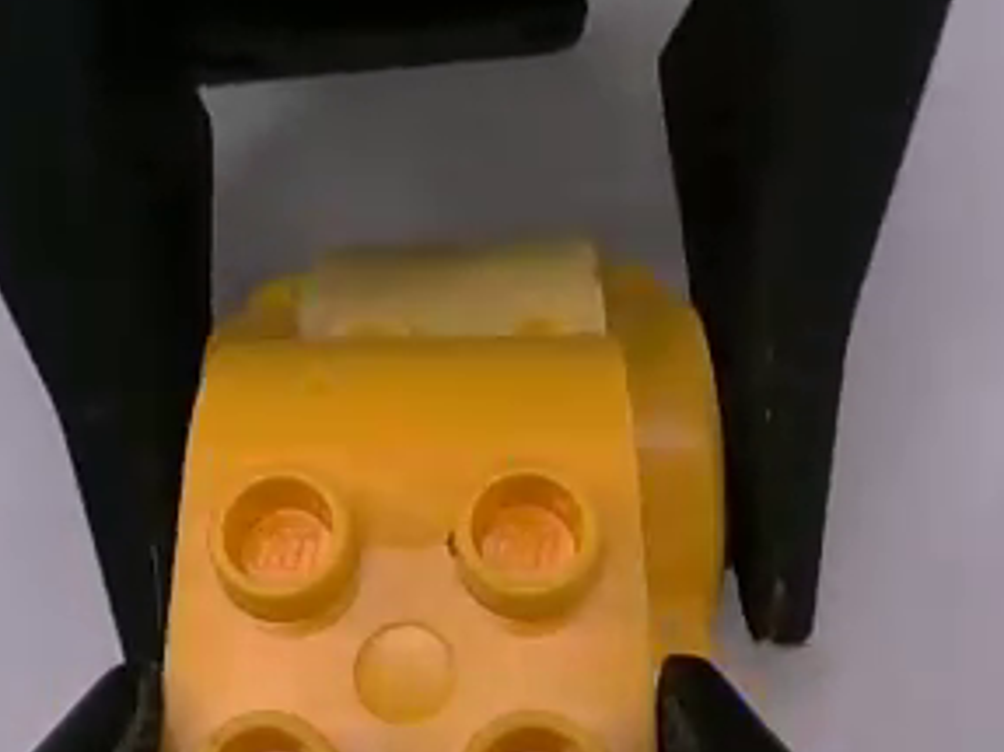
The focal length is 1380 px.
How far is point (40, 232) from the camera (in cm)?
13.0
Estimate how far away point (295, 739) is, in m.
0.084
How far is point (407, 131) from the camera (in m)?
0.203
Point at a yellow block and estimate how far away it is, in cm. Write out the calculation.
Position in the image: (453, 522)
Edge pixels: (168, 638), (653, 681)
Size in the image = √((653 - 168)² + (681 - 638)²) = 487 px
Physical size ≈ 3.2 cm
Distance from the camera = focal length · physical size / size in the image = 1380 · 3.2 / 487 = 9.1 cm
